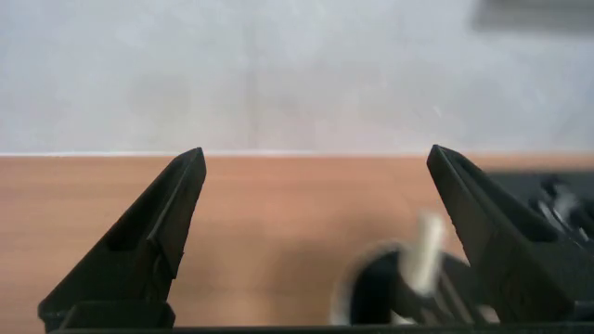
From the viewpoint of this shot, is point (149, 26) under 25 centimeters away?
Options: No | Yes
No
